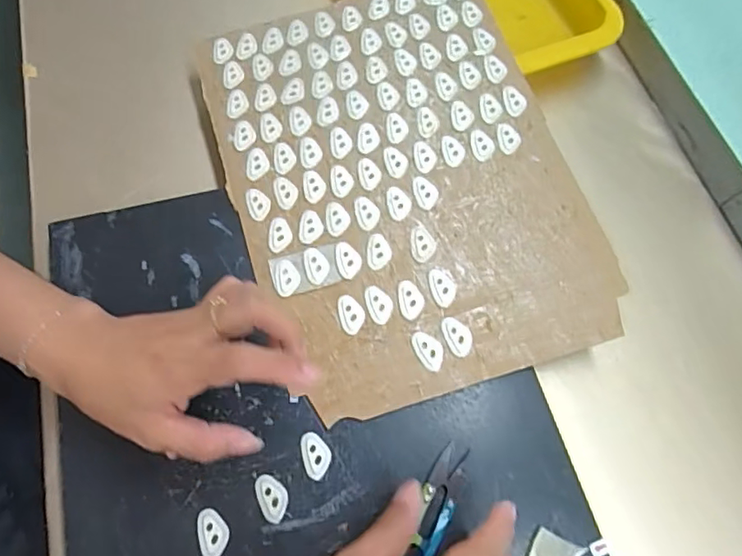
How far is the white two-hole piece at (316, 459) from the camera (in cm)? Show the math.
Edge pixels: (310, 431), (320, 481)
Physical size ≈ 3.1 cm
Size in the image = √((320 − 310)² + (481 − 431)²) = 51 px
Focal length ≈ 530 px
Distance from the camera = focal length × physical size ÷ size in the image = 530 × 3.1 ÷ 51 = 32.2 cm
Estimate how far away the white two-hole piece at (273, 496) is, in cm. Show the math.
Edge pixels: (264, 474), (279, 524)
Physical size ≈ 3.1 cm
Size in the image = √((279 − 264)² + (524 − 474)²) = 52 px
Distance from the camera = focal length × physical size ÷ size in the image = 530 × 3.1 ÷ 52 = 31.6 cm
